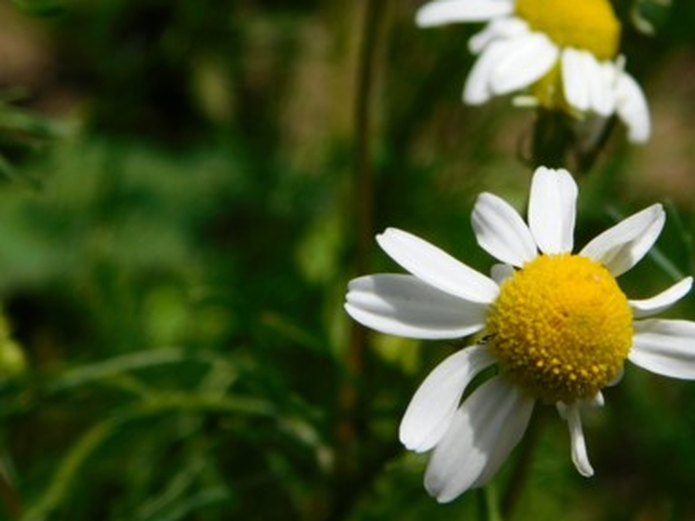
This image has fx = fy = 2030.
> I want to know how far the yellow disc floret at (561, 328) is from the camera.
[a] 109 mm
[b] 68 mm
a
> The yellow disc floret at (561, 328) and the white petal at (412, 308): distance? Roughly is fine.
9 mm
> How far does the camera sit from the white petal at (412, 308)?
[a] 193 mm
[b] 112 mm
b
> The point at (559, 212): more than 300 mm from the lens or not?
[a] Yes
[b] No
b
